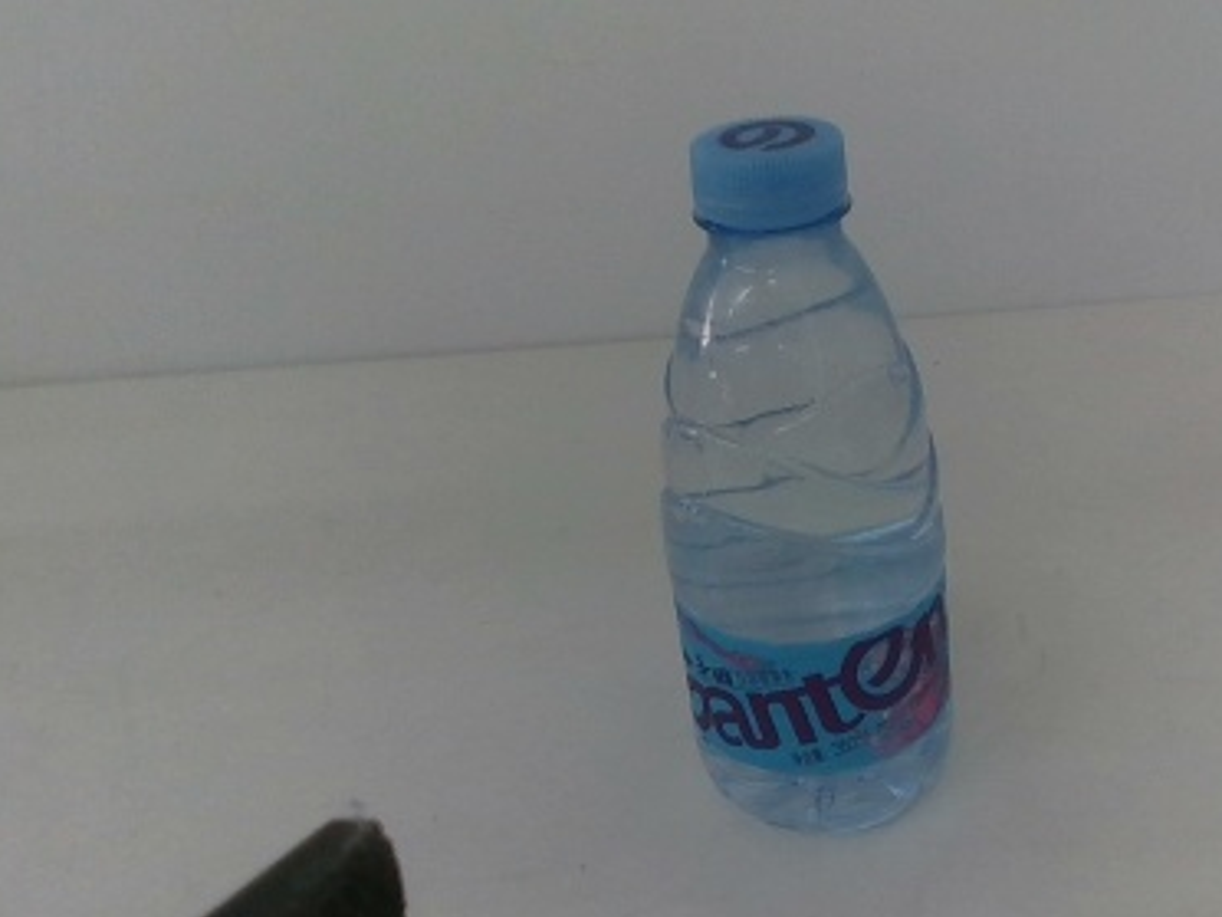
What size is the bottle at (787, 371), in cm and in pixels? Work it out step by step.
True size ≈ 16.6 cm
Opposite edges: (763, 119), (831, 829)
Apparent size = √((831 - 763)² + (829 - 119)²) = 713 px
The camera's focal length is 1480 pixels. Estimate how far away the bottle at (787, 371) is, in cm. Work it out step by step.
Distance from the camera = focal length × true size / apparent size = 1480 × 16.6 / 713 = 34.5 cm
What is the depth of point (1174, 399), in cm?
55.6
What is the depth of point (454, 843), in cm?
37.2
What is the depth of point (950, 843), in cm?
35.9
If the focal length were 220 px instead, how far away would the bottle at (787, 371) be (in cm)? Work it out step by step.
Distance from the camera = focal length × true size / apparent size = 220 × 16.6 / 713 = 5.1 cm
